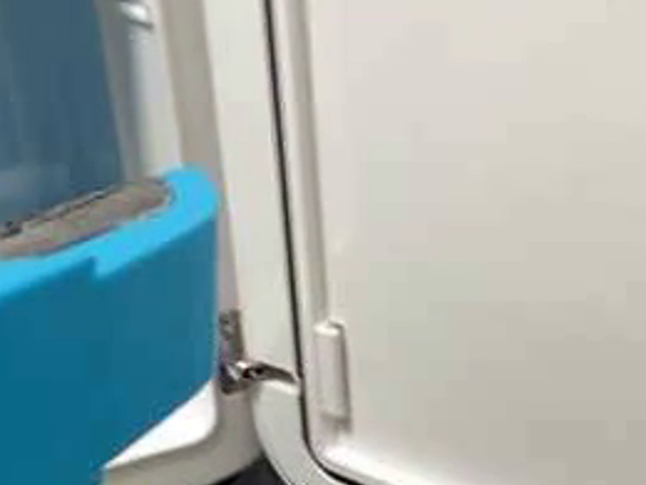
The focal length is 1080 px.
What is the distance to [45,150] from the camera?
22.03 inches

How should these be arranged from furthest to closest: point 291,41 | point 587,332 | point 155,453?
point 155,453 > point 291,41 > point 587,332

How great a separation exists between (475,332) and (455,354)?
0.039ft

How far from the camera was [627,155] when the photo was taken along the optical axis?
27.8cm

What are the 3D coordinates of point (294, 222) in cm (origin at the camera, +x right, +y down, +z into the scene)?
(-0.9, -0.6, 35.5)

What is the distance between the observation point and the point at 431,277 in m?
0.332

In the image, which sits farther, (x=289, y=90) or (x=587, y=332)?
(x=289, y=90)

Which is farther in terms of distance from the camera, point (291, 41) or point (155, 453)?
point (155, 453)

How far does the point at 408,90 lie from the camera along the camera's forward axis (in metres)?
0.315

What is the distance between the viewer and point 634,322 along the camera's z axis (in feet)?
0.954

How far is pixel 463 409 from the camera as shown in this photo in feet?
1.117

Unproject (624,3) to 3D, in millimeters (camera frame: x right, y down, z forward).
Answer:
(70, -55, 267)

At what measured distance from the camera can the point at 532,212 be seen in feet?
0.986

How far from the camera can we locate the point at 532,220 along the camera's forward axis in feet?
0.988

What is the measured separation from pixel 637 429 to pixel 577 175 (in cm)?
7.2

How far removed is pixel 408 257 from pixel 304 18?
0.078 meters

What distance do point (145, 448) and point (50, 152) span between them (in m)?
0.211

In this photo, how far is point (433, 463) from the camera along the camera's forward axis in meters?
0.356

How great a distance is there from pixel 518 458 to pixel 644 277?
7.7 centimetres

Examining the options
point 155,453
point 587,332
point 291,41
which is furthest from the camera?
point 155,453

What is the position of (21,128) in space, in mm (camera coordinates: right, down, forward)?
(-154, -58, 549)

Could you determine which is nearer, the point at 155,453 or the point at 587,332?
the point at 587,332

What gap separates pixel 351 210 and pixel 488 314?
0.181 feet
